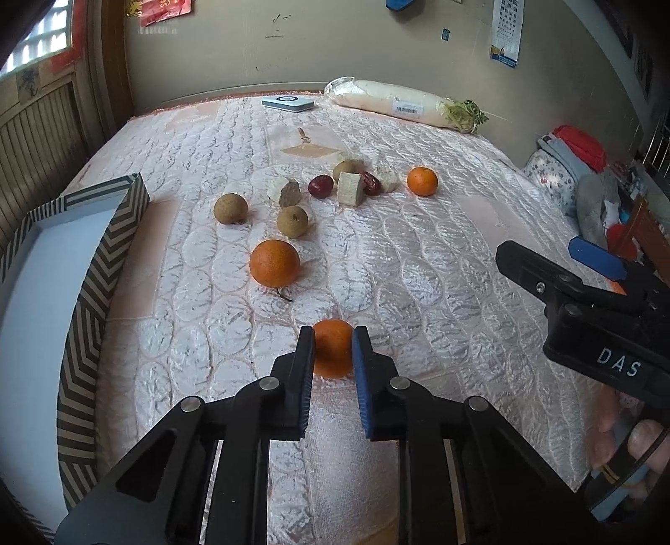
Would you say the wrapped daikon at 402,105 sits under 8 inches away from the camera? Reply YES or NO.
NO

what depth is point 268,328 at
approx. 15 centimetres

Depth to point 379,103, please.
approx. 41 centimetres

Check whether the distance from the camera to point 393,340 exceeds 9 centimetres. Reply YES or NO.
YES

